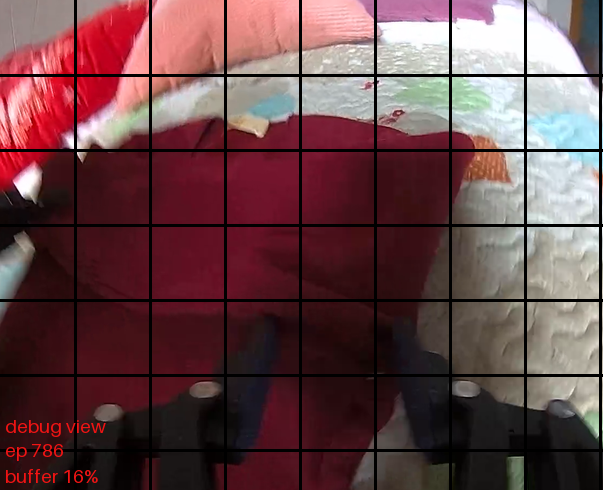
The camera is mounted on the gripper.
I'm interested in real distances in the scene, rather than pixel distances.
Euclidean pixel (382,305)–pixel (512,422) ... 3.5 inches.
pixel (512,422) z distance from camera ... 2.5 inches.
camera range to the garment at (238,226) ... 7.9 inches.
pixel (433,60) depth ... 12.9 inches.
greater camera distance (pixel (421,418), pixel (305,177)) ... Pixel (305,177).
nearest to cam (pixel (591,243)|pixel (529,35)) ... Pixel (591,243).
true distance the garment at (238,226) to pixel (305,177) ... 2.0 inches.
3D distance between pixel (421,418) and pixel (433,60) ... 15.2 inches.
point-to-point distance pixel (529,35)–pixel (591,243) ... 17.0 inches.
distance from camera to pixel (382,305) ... 5.9 inches.
